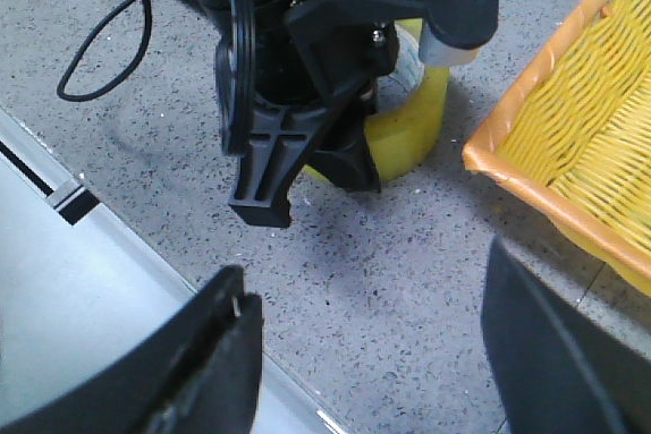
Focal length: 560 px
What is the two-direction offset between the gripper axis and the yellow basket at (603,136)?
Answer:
It's 142 mm right and 39 mm down.
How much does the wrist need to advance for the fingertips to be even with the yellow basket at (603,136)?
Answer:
That'd be 217 mm.
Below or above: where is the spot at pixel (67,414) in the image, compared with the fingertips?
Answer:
The spot at pixel (67,414) appears below the fingertips in the image.
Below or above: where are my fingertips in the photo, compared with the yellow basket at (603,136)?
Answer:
The fingertips appear below the yellow basket at (603,136) in the photo.
